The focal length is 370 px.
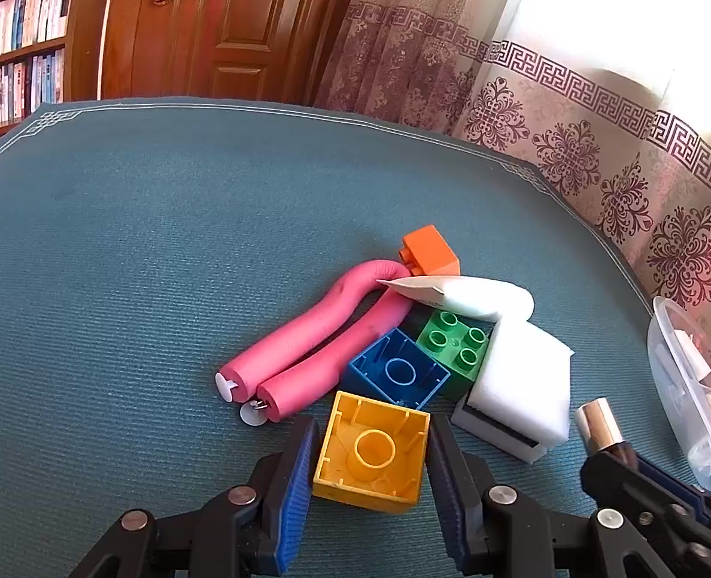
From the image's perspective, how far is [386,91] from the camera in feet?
2.301

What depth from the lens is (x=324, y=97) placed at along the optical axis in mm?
881

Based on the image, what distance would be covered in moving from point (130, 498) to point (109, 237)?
15.2 cm

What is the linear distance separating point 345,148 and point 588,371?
11.62 inches

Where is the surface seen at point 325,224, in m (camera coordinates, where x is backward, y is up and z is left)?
(-0.239, 0.042, 0.020)

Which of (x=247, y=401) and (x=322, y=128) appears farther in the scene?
(x=322, y=128)

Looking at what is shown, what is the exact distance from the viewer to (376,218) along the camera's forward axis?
0.262m

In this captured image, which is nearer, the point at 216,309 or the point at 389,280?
the point at 216,309

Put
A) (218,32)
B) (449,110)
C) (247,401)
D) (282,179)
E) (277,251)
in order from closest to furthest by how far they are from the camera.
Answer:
1. (247,401)
2. (277,251)
3. (282,179)
4. (449,110)
5. (218,32)

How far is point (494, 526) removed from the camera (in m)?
0.065

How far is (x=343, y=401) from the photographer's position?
11.2 cm

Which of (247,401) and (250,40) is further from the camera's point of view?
(250,40)

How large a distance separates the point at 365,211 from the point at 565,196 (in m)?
0.438

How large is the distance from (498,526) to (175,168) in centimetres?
29.7

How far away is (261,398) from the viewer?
124 mm

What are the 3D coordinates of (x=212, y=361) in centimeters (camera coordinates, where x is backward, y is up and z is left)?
(-14.4, -2.9, 6.0)

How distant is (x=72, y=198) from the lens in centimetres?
20.2

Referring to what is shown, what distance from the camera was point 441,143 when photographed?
47.1 cm

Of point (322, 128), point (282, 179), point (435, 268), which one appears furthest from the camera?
point (322, 128)

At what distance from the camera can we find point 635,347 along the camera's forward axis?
0.239 metres

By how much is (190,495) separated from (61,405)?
0.066m

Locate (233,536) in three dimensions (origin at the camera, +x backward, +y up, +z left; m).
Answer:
(-0.059, -0.049, 0.025)

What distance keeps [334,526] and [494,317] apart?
12.6cm
